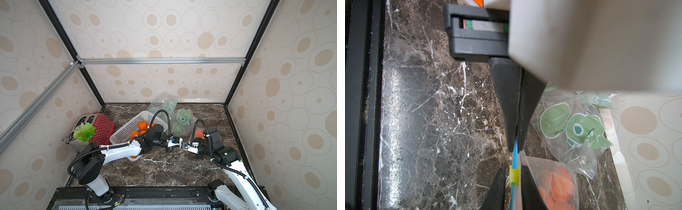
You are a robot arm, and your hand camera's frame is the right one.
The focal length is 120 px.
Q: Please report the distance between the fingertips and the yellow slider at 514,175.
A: 0.7cm
